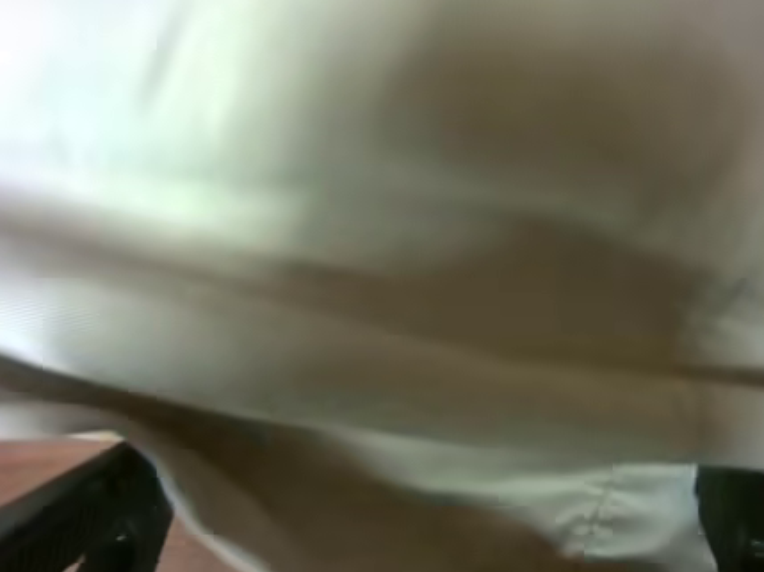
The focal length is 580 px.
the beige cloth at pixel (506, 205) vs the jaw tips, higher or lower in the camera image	higher
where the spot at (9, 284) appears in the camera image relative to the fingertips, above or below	above
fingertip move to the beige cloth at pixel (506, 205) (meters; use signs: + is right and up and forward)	(+0.01, +0.04, +0.01)
